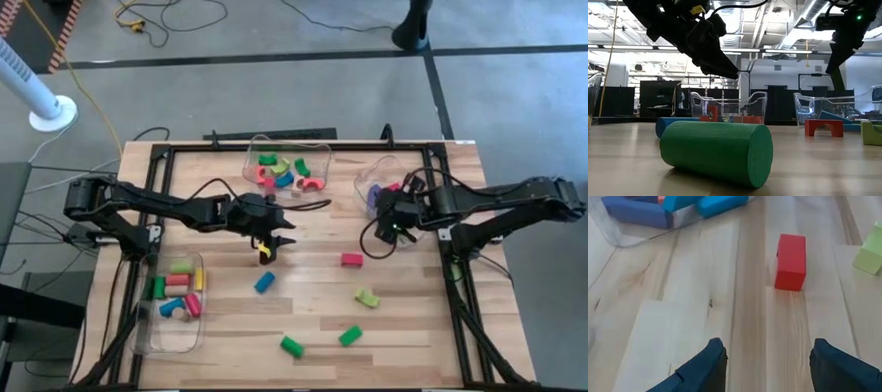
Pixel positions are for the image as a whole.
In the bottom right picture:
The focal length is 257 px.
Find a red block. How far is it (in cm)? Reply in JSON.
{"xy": [789, 261], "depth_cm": 27.4}
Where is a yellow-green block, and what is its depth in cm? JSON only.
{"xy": [875, 248], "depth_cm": 30.0}
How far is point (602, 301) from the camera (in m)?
0.267
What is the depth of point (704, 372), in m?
0.074
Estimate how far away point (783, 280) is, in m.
0.278
